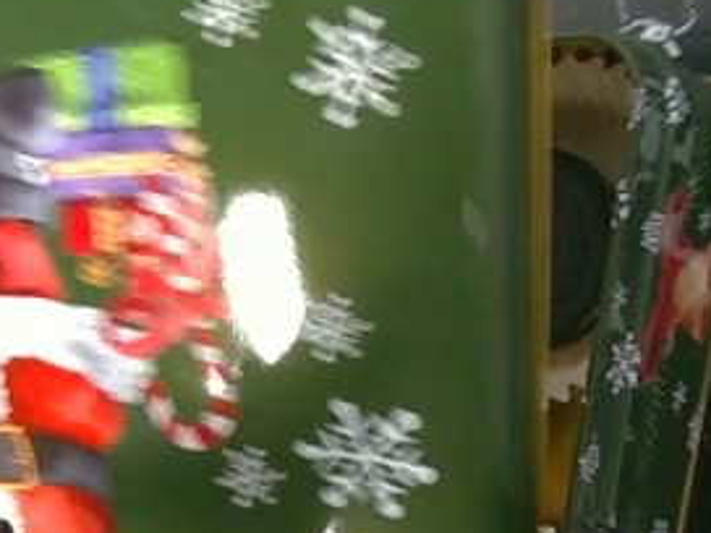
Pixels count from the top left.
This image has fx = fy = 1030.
Between point (633, 348) and point (27, 61), the lens is nearest to point (27, 61).
Looking through the camera, point (479, 338) is about 12.9 cm away.
Point (314, 273) and point (589, 529) sit about 5.1 cm from each other.
From the viewpoint of this photo, point (283, 466) is 13.9 cm away.
